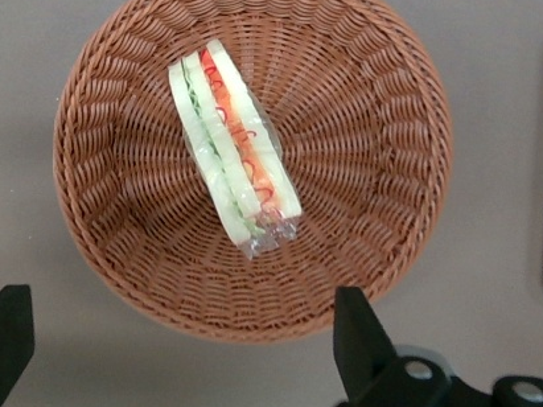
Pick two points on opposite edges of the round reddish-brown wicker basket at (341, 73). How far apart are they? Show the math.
Real size: about 28.9 cm
Edges: (54, 149), (451, 149)
Apparent size = 451 - 54 = 397 px
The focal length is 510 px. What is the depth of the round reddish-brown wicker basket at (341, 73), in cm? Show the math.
Depth = focal length * real size / apparent size = 510 * 28.9 / 397 = 37.1 cm
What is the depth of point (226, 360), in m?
0.468
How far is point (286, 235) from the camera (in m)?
0.312
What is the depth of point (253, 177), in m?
0.316
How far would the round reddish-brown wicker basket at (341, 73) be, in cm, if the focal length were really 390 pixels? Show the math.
Depth = focal length * real size / apparent size = 390 * 28.9 / 397 = 28.4 cm
